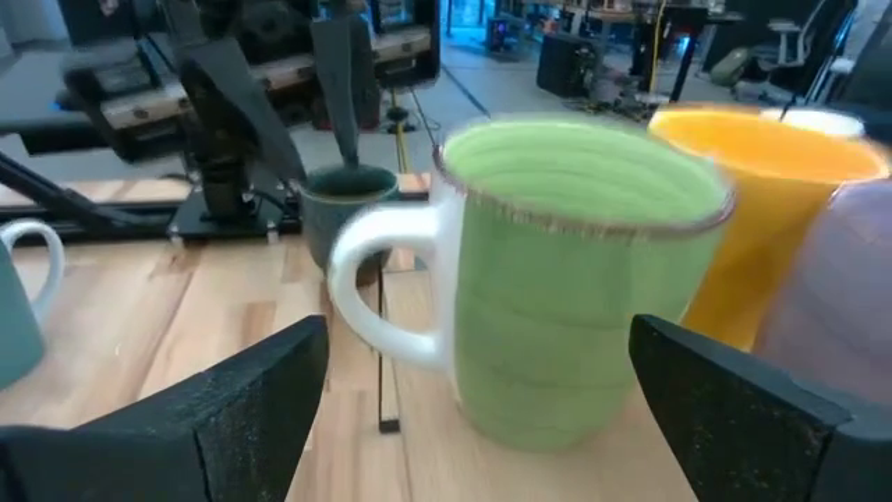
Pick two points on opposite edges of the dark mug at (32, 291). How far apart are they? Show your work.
True size ≈ 12.0 cm
Endpoints: (32, 221), (32, 368)
Size in pixels = 368 − 221 = 147 px
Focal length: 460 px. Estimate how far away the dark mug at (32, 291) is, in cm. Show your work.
Depth = focal length × true size / size in pixels = 460 × 12.0 / 147 = 37.6 cm
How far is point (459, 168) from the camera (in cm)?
15.3
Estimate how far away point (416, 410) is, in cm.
18.5
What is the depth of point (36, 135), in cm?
68.1
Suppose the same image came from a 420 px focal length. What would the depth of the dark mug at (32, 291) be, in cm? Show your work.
Depth = focal length × true size / size in pixels = 420 × 12.0 / 147 = 34.3 cm
